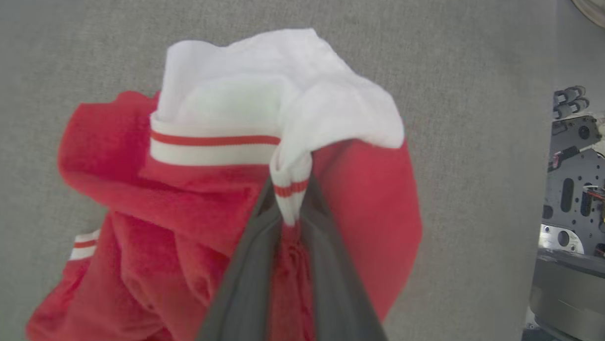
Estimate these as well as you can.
depth reading for the spot at pixel 85,56 = 15.9 centimetres
the spot at pixel 64,261 depth from viewpoint = 15.3 centimetres
distance camera to the spot at pixel 541,54 = 18.2 centimetres
the spot at pixel 447,185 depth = 16.8 centimetres
the spot at pixel 415,317 distance from viewpoint = 16.2 centimetres
the spot at pixel 184,18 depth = 16.0 centimetres
